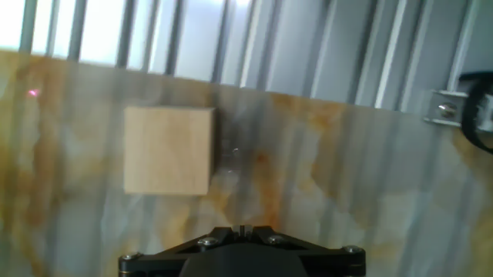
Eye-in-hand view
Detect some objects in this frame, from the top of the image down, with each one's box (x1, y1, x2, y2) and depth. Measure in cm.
1. metal bracket: [424, 90, 493, 132]; 29.5 cm
2. wooden block: [124, 106, 214, 195]; 22.7 cm

